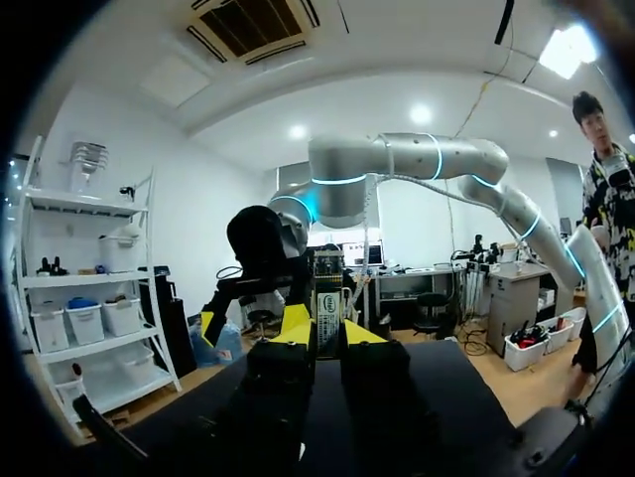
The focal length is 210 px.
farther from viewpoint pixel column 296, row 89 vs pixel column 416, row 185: pixel column 416, row 185
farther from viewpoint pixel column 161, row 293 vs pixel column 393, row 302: pixel column 393, row 302
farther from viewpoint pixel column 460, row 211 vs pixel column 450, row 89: pixel column 460, row 211
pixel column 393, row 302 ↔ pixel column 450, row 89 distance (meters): 2.6
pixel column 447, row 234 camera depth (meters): 2.7
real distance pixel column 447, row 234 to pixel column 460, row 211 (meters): 0.4
